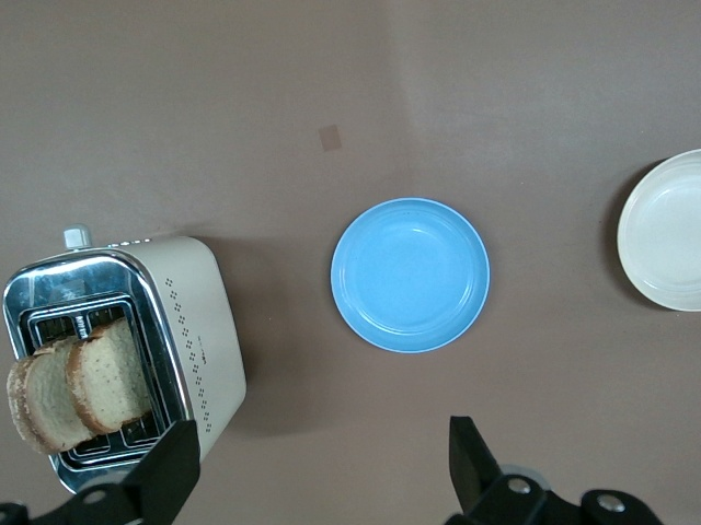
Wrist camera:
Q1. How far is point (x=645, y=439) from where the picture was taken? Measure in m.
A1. 0.575 meters

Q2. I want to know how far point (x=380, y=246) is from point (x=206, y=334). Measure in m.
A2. 0.234 meters

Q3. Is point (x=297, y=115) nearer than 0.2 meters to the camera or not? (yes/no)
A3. No

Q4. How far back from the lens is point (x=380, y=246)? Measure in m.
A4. 0.544 meters

